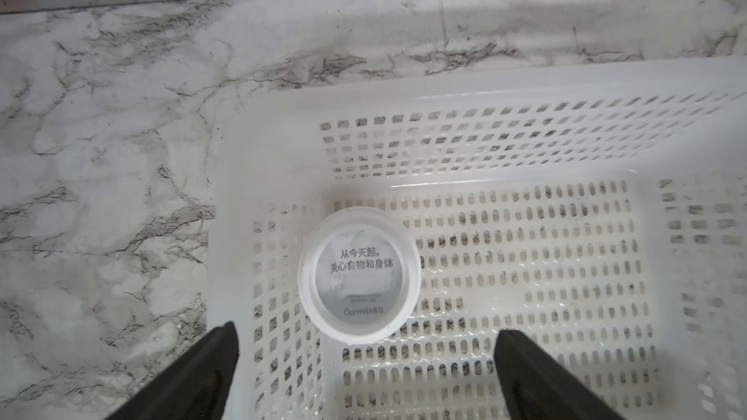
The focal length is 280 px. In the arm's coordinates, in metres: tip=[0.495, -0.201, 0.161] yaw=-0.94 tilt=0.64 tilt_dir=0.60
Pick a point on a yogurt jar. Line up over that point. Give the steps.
Yogurt jar: pixel (358, 275)
Spot straight below the gripper: (361, 302)
Gap right in the picture ≈ -0.002 m
Gap up in the picture ≈ 0.014 m
Picture right, in the arm's axes = (cos(yaw), sin(yaw)) = (cos(-0.94), sin(-0.94)) = (0.590, -0.808)
Picture up, in the arm's axes = (-sin(yaw), cos(yaw)) = (0.808, 0.590)
Move = gap right × picture right + gap up × picture up = -0.002 × (0.590, -0.808) + 0.014 × (0.808, 0.590) = (0.010, 0.010) m
Goal = tip + move = (0.495, -0.201) + (0.010, 0.010) = (0.505, -0.191) m
Distance to move = √(0.010² + 0.010²) = 0.014 m
Already lined up (within 0.02 m)? 0.014 < 0.02, so yes
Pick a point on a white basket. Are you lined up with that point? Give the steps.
White basket: pixel (568, 185)
Spot straight below the gripper: (361, 302)
Gap right in the picture ≈ 0.179 m
Gap up in the picture ≈ 0.074 m
Picture right, in the arm's axes = (cos(yaw), sin(yaw)) = (cos(-0.94), sin(-0.94)) = (0.590, -0.808)
Picture up, in the arm's axes = (-sin(yaw), cos(yaw)) = (0.808, 0.590)
Move = gap right × picture right + gap up × picture up = 0.179 × (0.590, -0.808) + 0.074 × (0.808, 0.590) = (0.165, -0.101) m
Goal = tip + move = (0.495, -0.201) + (0.165, -0.101) = (0.660, -0.302) m
Distance to move = √(0.165² + (-0.101)²) = 0.193 m
Lined up (within 0.02 m)? 0.193 ≥ 0.02, so no
